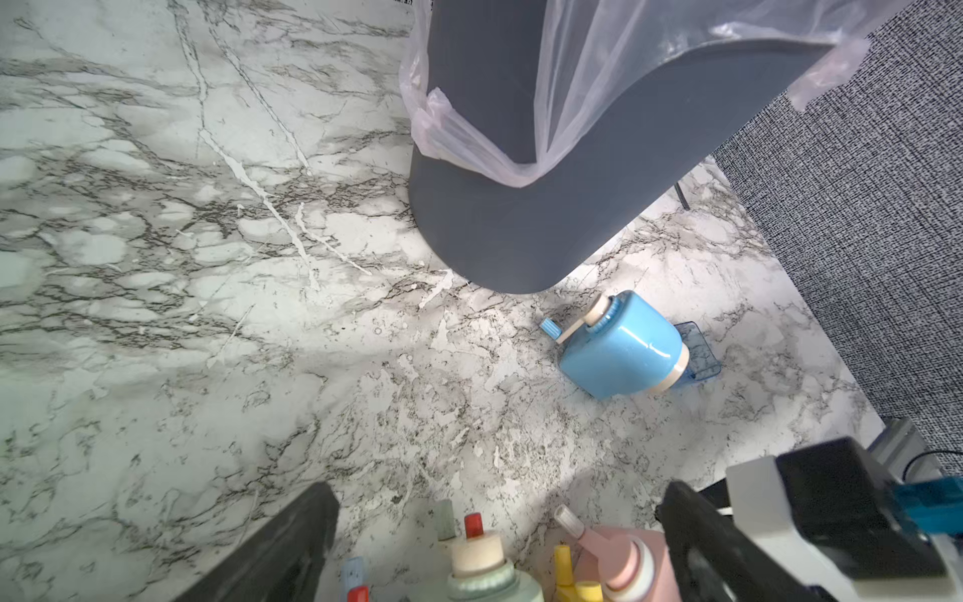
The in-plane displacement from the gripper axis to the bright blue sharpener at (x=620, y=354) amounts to 95 millimeters to the right and 54 millimeters down.
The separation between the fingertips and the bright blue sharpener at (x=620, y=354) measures 181 millimeters.
